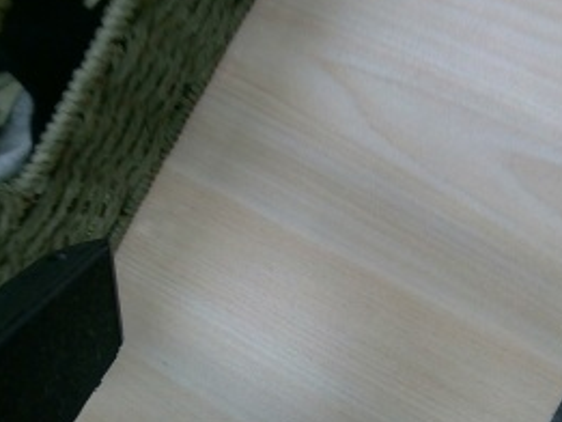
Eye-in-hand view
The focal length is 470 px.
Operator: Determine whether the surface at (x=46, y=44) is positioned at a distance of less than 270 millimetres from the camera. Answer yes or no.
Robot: Yes.
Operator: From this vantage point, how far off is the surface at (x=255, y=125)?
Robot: 205 millimetres.
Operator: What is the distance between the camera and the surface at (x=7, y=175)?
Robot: 204 millimetres.
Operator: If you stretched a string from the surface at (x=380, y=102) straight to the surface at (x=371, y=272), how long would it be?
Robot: 71 millimetres.
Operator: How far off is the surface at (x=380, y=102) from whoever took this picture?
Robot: 194 millimetres.
